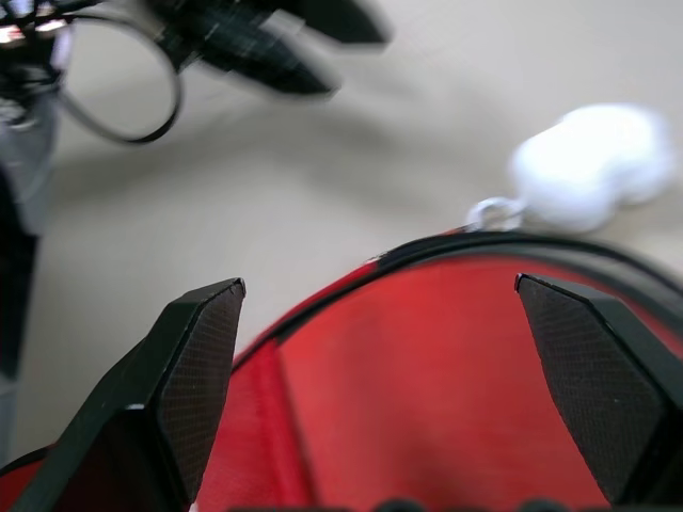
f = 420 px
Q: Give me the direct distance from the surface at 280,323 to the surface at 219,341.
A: 0.10 m
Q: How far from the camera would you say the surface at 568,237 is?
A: 0.18 m
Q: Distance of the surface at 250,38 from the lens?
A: 0.19 m
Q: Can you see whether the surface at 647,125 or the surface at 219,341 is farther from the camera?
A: the surface at 647,125
